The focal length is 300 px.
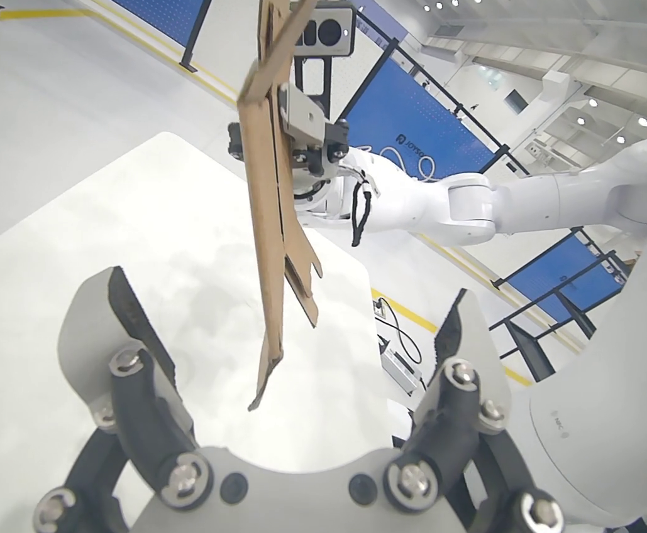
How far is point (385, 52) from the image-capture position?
2545 millimetres

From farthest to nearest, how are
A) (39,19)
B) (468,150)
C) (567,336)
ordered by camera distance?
(567,336)
(468,150)
(39,19)

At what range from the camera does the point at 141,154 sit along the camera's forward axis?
20.65 inches

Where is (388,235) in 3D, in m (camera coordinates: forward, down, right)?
(2.971, -0.296, 0.623)

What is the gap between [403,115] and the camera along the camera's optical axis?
2.88 m

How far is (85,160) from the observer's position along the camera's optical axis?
1.24m

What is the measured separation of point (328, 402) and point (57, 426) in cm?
33.2

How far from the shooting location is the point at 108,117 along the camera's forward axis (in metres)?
1.52

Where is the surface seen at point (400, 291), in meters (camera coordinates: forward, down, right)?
(2.333, 0.193, 0.588)

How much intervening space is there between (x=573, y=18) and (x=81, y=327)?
21.089 feet

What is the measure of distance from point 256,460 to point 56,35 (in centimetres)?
278.4

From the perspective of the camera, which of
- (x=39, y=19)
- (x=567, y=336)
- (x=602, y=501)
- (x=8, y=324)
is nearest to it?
(x=8, y=324)

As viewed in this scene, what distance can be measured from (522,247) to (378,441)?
3.84 m

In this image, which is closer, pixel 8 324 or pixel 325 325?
pixel 8 324

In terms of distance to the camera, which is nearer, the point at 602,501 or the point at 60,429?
the point at 60,429

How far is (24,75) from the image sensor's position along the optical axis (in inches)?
51.96

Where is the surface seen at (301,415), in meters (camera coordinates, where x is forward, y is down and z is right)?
(0.403, 0.205, -0.030)

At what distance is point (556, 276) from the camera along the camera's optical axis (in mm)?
3585

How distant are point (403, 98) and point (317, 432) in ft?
10.03

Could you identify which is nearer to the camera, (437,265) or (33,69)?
(33,69)

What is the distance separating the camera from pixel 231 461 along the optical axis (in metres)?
0.06

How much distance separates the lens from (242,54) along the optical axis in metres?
2.63

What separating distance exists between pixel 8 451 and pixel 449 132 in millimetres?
3429
